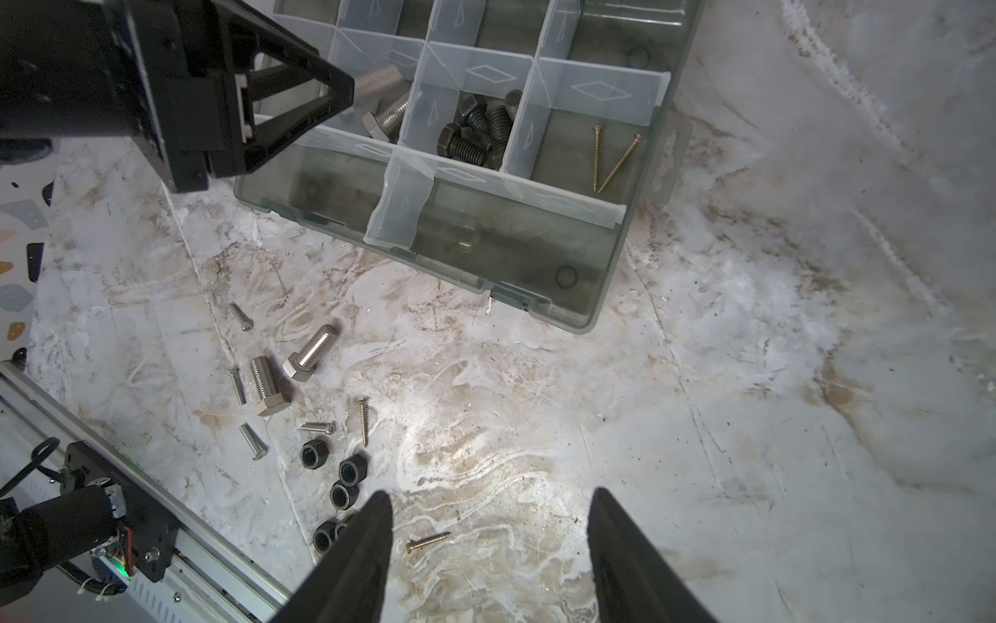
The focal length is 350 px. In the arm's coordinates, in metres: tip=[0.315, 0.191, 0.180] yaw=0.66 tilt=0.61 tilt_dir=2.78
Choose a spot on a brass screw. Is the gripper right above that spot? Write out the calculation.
Brass screw: pixel (627, 154)
Going straight down, the gripper lands at: (565, 395)
Error right in the picture ≈ 0.044 m
Error up in the picture ≈ 0.149 m
Picture right, in the arm's axes = (cos(yaw), sin(yaw)) = (cos(0.66), sin(0.66)) = (0.790, 0.613)
Picture up, in the arm's axes = (-sin(yaw), cos(yaw)) = (-0.613, 0.790)
Move = error right × picture right + error up × picture up = 0.044 × (0.790, 0.613) + 0.149 × (-0.613, 0.790) = (-0.057, 0.145) m
New position = tip + move = (0.315, 0.191) + (-0.057, 0.145) = (0.258, 0.336) m
Length of the move = √((-0.057)² + 0.145²) = 0.156 m
Lined up (within 0.02 m)? 0.156 ≥ 0.02, so no
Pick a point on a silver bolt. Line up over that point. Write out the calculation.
Silver bolt: pixel (253, 442)
Going straight down, the gripper lands at: (565, 395)
Error right in the picture ≈ -0.297 m
Error up in the picture ≈ -0.060 m
Picture right, in the arm's axes = (cos(yaw), sin(yaw)) = (cos(0.66), sin(0.66)) = (0.790, 0.613)
Picture up, in the arm's axes = (-sin(yaw), cos(yaw)) = (-0.613, 0.790)
Move = error right × picture right + error up × picture up = -0.297 × (0.790, 0.613) + (-0.060) × (-0.613, 0.790) = (-0.198, -0.229) m
New position = tip + move = (0.315, 0.191) + (-0.198, -0.229) = (0.117, -0.038) m
Length of the move = √((-0.198)² + (-0.229)²) = 0.303 m
Already lined up (within 0.02 m)? 0.303 ≥ 0.02, so no
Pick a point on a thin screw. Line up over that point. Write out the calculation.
Thin screw: pixel (413, 546)
Going straight down, the gripper lands at: (565, 395)
Error right in the picture ≈ -0.124 m
Error up in the picture ≈ -0.122 m
Picture right, in the arm's axes = (cos(yaw), sin(yaw)) = (cos(0.66), sin(0.66)) = (0.790, 0.613)
Picture up, in the arm's axes = (-sin(yaw), cos(yaw)) = (-0.613, 0.790)
Move = error right × picture right + error up × picture up = -0.124 × (0.790, 0.613) + (-0.122) × (-0.613, 0.790) = (-0.023, -0.172) m
New position = tip + move = (0.315, 0.191) + (-0.023, -0.172) = (0.292, 0.019) m
Length of the move = √((-0.023)² + (-0.172)²) = 0.174 m
Already lined up (within 0.02 m)? 0.174 ≥ 0.02, so no
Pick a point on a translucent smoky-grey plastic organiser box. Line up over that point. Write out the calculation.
Translucent smoky-grey plastic organiser box: pixel (516, 232)
Going straight down, the gripper lands at: (565, 395)
Error right in the picture ≈ -0.032 m
Error up in the picture ≈ 0.110 m
Picture right, in the arm's axes = (cos(yaw), sin(yaw)) = (cos(0.66), sin(0.66)) = (0.790, 0.613)
Picture up, in the arm's axes = (-sin(yaw), cos(yaw)) = (-0.613, 0.790)
Move = error right × picture right + error up × picture up = -0.032 × (0.790, 0.613) + 0.110 × (-0.613, 0.790) = (-0.093, 0.067) m
New position = tip + move = (0.315, 0.191) + (-0.093, 0.067) = (0.222, 0.258) m
Length of the move = √((-0.093)² + 0.067²) = 0.115 m
Already lined up (within 0.02 m)? 0.115 ≥ 0.02, so no
